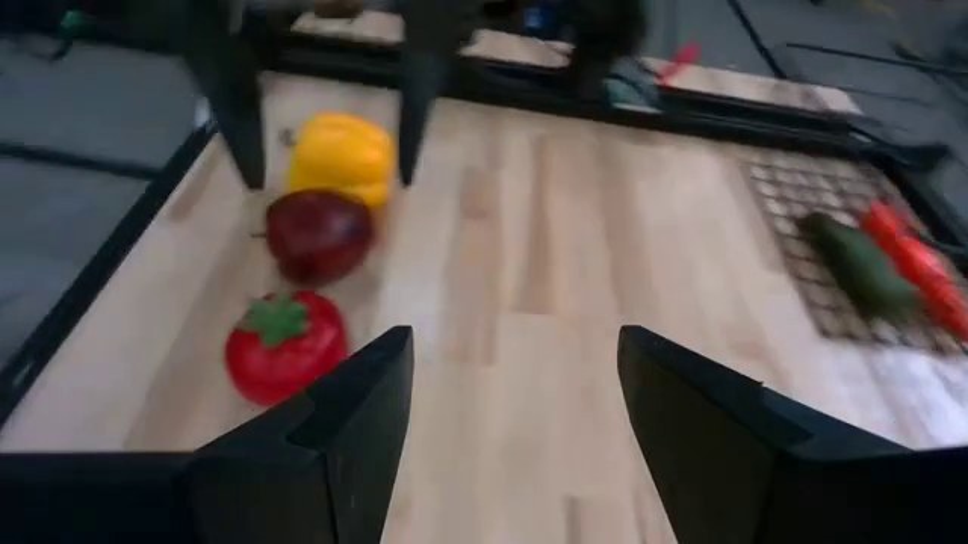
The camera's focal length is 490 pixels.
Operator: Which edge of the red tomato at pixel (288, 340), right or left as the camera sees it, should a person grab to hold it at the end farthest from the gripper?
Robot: left
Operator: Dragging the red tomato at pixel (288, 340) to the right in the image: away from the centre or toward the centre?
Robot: toward the centre
